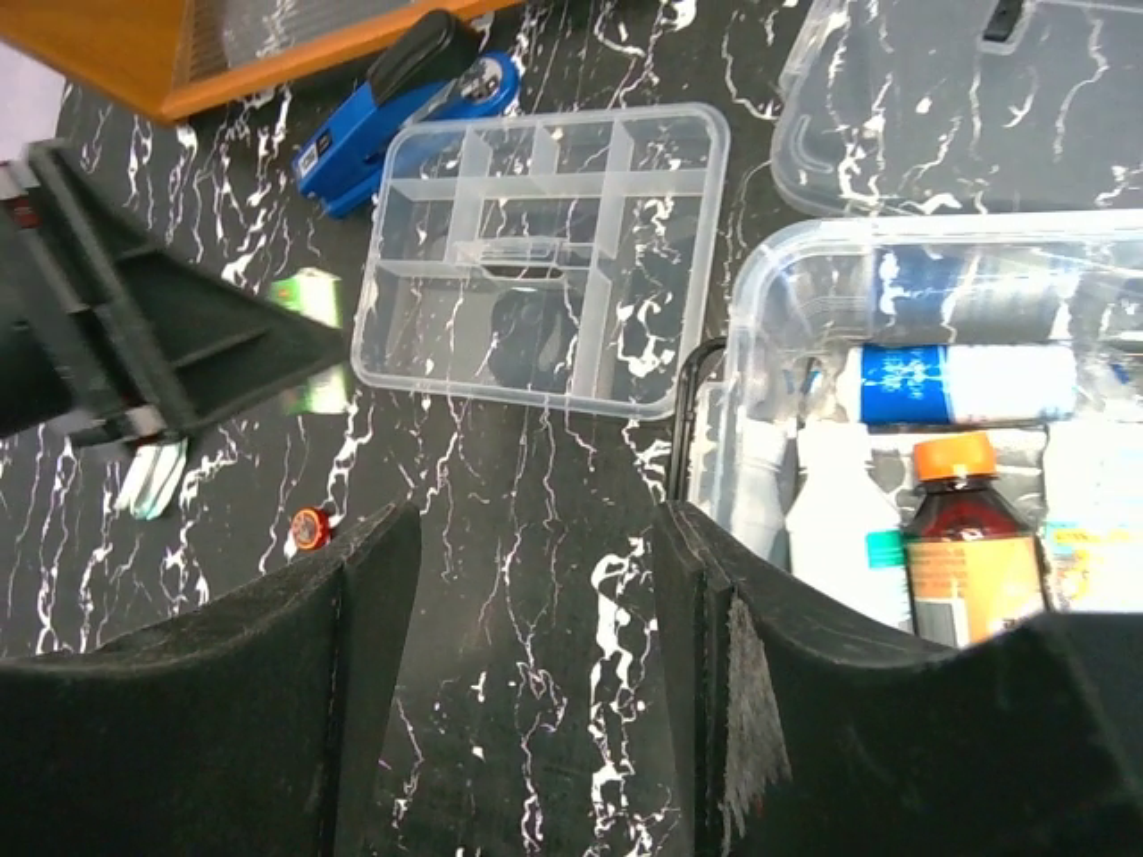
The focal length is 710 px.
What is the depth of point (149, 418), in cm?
22.8
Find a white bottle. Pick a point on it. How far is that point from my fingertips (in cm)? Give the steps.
Where the fingertips would meet: pixel (534, 514), depth ≈ 14.9 cm
White bottle: pixel (847, 552), depth ≈ 27.1 cm
Ahead = object depth - fingertip depth = 27.1 - 14.9 = 12.2 cm
Right of the fingertips ≈ 11.4 cm
Down from the fingertips ≈ 2.9 cm
Distance = √(ahead² + right² + down²) = √(12.2² + 11.4² + 2.9²) = 16.9 cm
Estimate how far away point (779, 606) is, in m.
0.088
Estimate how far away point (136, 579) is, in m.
0.505
